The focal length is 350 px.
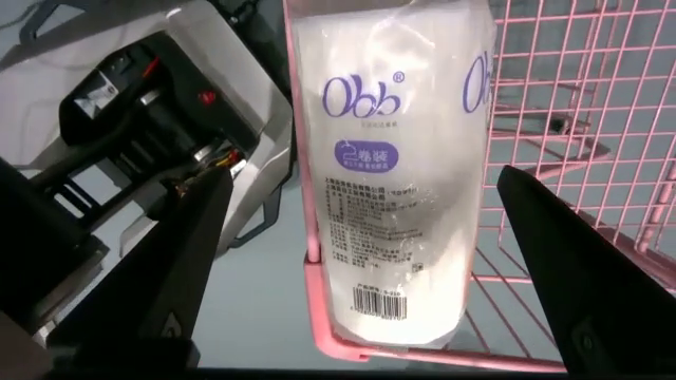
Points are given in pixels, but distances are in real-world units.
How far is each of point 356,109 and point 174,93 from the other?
0.66m

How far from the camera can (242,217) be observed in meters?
0.79

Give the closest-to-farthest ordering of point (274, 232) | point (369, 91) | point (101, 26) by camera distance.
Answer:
1. point (369, 91)
2. point (101, 26)
3. point (274, 232)

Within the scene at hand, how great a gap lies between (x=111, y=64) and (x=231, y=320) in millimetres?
746

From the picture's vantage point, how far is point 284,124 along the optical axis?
692 mm

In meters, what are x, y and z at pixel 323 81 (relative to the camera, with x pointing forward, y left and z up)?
(0.127, 0.005, 0.039)

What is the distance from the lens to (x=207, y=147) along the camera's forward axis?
74.3 cm

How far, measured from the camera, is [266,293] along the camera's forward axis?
0.98 meters

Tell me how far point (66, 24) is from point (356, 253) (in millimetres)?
768

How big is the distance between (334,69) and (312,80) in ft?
0.04

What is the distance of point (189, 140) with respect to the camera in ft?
2.40

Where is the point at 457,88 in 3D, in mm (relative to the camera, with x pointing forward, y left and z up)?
(124, -43, 36)

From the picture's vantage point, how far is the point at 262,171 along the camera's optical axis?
2.382 feet

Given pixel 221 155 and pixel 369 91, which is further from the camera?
pixel 221 155

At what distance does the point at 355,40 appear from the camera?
4.45 inches

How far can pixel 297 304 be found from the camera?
39.27 inches

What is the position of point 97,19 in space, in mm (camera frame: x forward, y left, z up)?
(616, 422, 302)

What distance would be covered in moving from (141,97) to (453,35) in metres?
0.72

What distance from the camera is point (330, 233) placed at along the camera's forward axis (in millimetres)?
162

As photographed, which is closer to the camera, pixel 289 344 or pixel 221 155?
pixel 221 155

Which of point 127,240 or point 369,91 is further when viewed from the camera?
point 127,240

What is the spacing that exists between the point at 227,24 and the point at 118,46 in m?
0.20

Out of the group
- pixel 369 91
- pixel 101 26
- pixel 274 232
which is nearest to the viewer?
pixel 369 91
